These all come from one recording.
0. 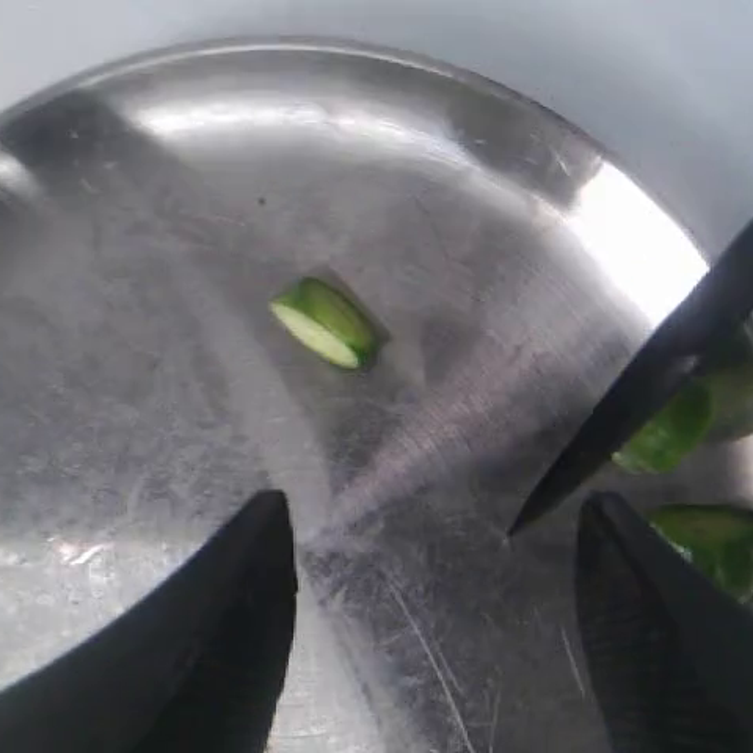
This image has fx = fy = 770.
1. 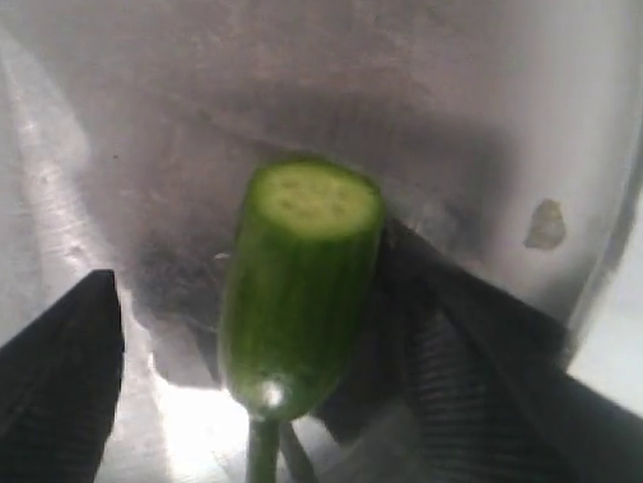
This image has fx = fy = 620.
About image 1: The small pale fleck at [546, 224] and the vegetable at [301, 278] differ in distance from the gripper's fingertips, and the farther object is the small pale fleck.
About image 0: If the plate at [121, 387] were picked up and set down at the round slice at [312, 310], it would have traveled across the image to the right.
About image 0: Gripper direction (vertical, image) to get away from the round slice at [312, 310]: down.
